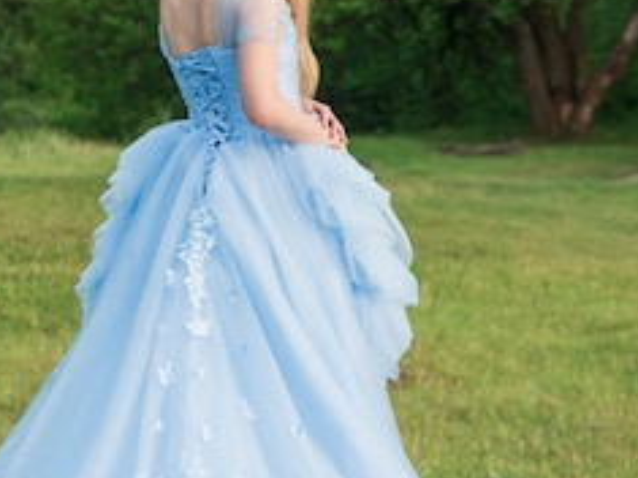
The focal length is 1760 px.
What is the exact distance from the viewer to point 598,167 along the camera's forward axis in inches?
1111

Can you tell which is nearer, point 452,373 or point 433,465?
point 433,465

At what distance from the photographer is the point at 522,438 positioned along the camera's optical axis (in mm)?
8671

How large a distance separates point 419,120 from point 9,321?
3042 centimetres

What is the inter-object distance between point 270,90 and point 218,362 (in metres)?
0.76

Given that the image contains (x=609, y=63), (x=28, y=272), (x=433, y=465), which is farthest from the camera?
(x=609, y=63)

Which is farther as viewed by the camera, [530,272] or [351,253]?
[530,272]

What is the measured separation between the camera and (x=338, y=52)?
40.9 metres

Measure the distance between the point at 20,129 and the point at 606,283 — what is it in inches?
733

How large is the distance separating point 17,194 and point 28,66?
31162 mm

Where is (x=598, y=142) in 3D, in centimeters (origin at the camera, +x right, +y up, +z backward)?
(527, 182, -3345)

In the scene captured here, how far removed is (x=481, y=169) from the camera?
2750 cm

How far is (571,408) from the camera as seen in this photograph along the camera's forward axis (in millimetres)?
9477

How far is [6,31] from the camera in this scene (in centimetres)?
4731

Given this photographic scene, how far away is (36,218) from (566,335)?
5.79 m

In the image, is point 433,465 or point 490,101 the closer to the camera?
point 433,465

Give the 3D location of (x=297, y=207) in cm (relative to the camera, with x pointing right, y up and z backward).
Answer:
(-6, 9, -502)

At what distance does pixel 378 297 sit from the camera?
509 cm

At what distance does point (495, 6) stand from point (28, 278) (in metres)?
20.7

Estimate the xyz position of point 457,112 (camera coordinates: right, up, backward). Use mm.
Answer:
(3247, 2962, -41506)

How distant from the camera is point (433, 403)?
9566mm

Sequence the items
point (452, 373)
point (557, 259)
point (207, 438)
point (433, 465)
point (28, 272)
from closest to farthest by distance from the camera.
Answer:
1. point (207, 438)
2. point (433, 465)
3. point (452, 373)
4. point (28, 272)
5. point (557, 259)

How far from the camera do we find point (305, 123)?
489 centimetres
